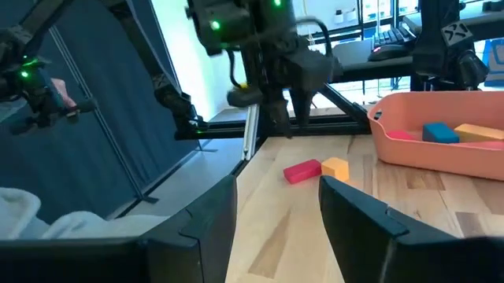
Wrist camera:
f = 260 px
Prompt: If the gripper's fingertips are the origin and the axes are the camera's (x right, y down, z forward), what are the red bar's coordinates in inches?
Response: [2.4, 1.1, 12.0]

